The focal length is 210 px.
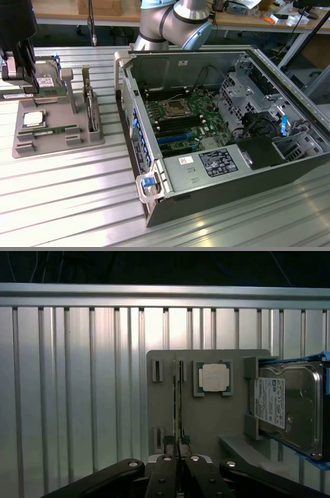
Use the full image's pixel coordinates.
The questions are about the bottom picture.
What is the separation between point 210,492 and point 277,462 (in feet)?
0.601

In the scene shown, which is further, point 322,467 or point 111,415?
point 111,415

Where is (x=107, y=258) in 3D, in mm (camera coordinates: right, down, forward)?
(-315, -640, 1150)

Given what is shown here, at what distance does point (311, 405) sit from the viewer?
21.1cm

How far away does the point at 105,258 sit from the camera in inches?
45.29

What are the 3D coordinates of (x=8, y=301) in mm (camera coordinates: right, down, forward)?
(-248, -115, 328)

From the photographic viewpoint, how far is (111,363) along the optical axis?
340mm

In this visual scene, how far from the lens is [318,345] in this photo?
364mm

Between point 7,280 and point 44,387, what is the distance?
1.190 metres

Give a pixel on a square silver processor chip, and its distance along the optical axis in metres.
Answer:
(213, 378), 0.329 metres

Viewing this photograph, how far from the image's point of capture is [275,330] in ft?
1.179

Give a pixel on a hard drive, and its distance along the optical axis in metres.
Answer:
[289,405], 0.242 metres

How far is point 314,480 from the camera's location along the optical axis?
365 mm

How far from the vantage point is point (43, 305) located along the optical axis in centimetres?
33.2

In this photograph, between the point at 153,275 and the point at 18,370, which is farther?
the point at 153,275

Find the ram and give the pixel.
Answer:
(177, 396)

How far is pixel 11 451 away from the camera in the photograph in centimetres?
32.9

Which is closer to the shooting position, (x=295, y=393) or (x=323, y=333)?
(x=295, y=393)

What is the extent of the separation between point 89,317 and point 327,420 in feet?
1.124

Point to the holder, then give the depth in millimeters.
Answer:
(206,426), 342 millimeters

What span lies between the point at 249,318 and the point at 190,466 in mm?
320
